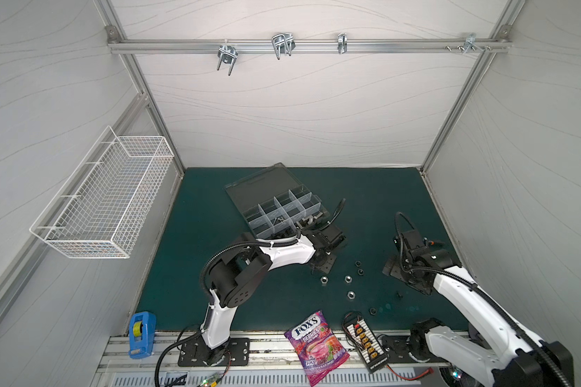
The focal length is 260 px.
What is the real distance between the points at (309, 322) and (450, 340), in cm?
36.9
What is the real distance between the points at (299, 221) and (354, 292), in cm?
33.3
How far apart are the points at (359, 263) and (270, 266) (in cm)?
52.5
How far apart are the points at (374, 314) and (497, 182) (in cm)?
59.1
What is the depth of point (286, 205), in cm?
103.4
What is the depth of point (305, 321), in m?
0.789
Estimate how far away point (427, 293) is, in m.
0.730
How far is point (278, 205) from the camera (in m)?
1.058
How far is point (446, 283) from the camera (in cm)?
53.3
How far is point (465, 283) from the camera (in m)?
0.514
